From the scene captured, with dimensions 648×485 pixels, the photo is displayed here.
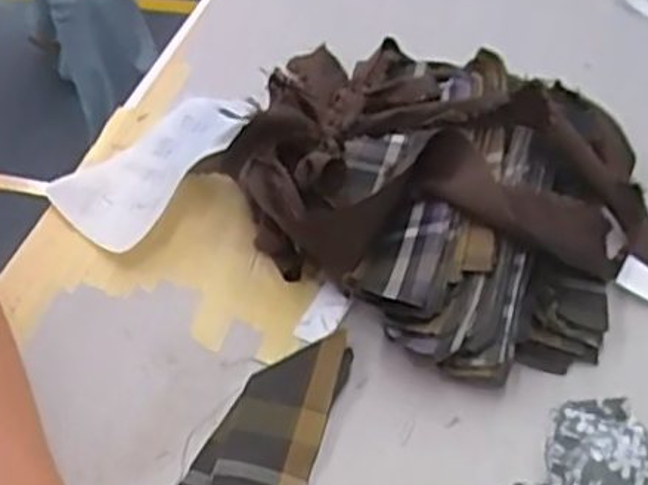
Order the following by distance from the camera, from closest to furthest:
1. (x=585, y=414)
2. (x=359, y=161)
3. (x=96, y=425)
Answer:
(x=585, y=414) → (x=96, y=425) → (x=359, y=161)

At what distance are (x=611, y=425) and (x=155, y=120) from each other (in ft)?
0.881

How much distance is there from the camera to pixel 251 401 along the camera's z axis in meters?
0.314

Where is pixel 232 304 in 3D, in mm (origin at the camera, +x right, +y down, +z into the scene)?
(-38, 26, 356)

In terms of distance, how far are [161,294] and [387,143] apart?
0.415 ft

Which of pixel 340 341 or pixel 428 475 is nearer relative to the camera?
pixel 428 475

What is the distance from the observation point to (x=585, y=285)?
1.142ft

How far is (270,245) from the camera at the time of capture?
14.25 inches

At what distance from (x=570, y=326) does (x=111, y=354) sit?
0.586 feet

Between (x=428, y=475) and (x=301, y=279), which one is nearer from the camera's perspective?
(x=428, y=475)

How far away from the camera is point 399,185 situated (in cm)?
34.0

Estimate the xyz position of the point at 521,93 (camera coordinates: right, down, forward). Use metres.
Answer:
(0.086, -0.064, 0.376)

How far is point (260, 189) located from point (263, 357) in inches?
2.82

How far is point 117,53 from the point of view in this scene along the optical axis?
1321mm

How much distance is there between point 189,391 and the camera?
323 mm

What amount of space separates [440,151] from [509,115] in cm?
4.0

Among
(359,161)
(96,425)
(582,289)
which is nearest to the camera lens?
(96,425)

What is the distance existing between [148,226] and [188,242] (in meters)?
0.019

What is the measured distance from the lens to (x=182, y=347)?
33.8 cm

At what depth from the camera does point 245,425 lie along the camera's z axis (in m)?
0.307

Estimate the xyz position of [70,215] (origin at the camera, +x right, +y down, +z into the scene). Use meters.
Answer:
(-0.115, -0.012, 0.391)

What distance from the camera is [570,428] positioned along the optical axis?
281mm

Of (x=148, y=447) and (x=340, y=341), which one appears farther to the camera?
(x=340, y=341)
